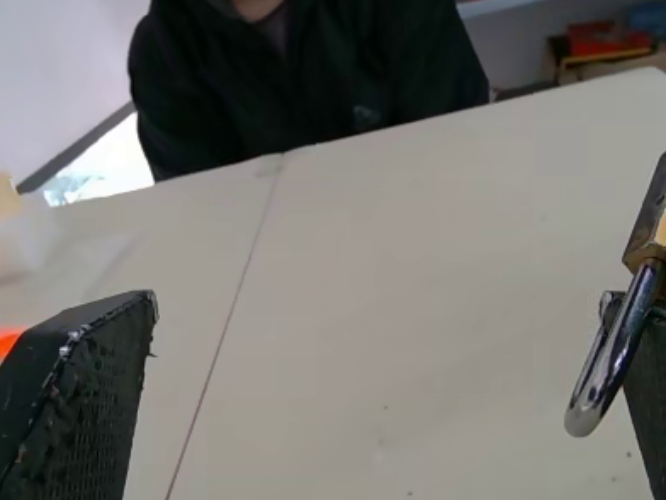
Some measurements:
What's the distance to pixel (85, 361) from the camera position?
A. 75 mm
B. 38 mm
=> A
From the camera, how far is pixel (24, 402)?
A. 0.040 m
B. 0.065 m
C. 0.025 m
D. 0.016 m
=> B
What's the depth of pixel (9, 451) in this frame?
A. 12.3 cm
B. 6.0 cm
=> B
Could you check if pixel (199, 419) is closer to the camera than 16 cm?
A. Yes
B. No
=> B
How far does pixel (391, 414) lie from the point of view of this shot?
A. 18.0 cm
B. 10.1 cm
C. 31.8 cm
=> C
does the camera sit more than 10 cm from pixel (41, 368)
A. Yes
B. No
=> B
